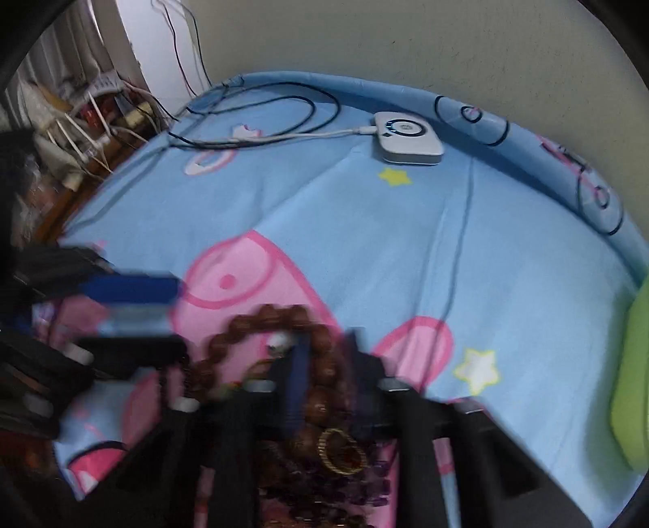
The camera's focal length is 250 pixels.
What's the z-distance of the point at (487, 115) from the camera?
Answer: That's 16.4 cm.
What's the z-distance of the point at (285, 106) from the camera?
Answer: That's 28.9 cm.
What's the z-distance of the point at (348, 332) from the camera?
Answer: That's 12.7 cm.
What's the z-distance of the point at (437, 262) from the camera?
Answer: That's 14.5 cm.
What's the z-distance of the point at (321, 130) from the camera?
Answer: That's 24.3 cm.
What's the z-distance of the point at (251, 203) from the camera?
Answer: That's 19.2 cm.
